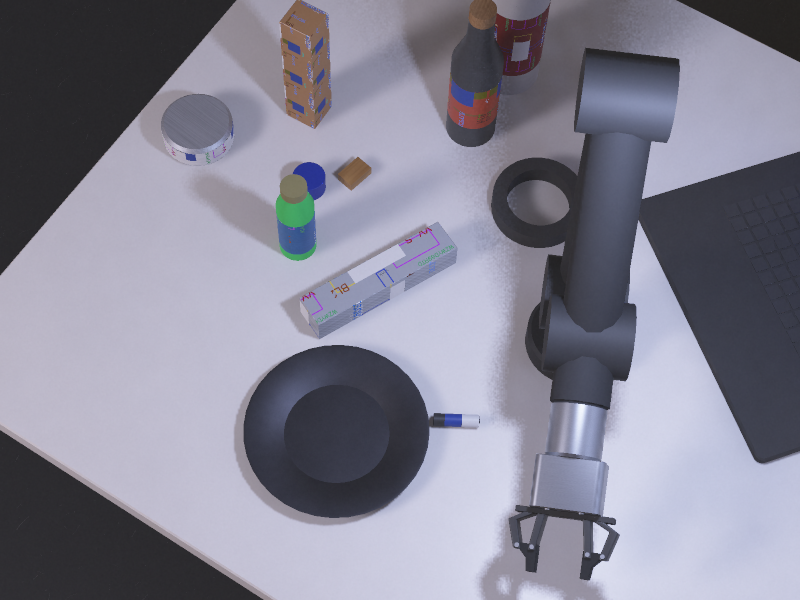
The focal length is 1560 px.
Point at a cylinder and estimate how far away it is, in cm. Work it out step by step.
Location: (312, 178)
Edge pixels: (302, 163), (323, 191)
Size in pixels = √((323 - 302)² + (191 - 163)²) = 35 px
Real size ≈ 4.2 cm
Distance = focal length · real size / size in pixels = 1560 · 4.2 / 35 = 187.2 cm
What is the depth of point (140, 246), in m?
1.81
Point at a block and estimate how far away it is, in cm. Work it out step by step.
Location: (354, 173)
Edge pixels: (343, 183), (365, 163)
Size in pixels = √((365 - 343)² + (183 - 163)²) = 30 px
Real size ≈ 3.7 cm
Distance = focal length · real size / size in pixels = 1560 · 3.7 / 30 = 192.4 cm
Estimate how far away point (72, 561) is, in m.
2.59
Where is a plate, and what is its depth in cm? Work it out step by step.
Location: (336, 431)
Edge pixels: (243, 431), (429, 431)
Size in pixels = 429 - 243 = 186 px
Real size ≈ 20.2 cm
Distance = focal length · real size / size in pixels = 1560 · 20.2 / 186 = 169.4 cm
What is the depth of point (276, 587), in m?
1.63
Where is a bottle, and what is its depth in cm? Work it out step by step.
Location: (475, 79)
Edge pixels: (450, 70), (501, 75)
Size in pixels = √((501 - 450)² + (75 - 70)²) = 51 px
Real size ≈ 5.8 cm
Distance = focal length · real size / size in pixels = 1560 · 5.8 / 51 = 177.4 cm
